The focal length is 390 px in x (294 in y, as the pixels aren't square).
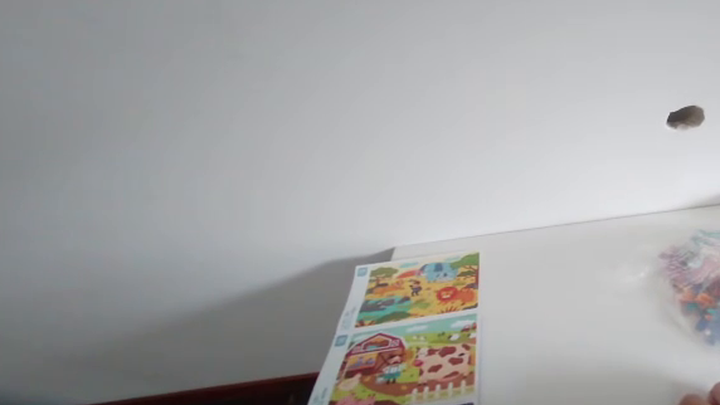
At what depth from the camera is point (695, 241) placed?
368mm

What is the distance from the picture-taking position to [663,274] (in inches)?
14.40

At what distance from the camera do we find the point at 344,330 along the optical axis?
1.875 ft

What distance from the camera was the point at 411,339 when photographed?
1.681ft

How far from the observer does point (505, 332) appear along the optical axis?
1.472ft

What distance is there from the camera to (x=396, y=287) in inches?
23.33

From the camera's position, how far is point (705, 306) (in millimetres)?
321

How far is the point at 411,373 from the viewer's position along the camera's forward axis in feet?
1.56
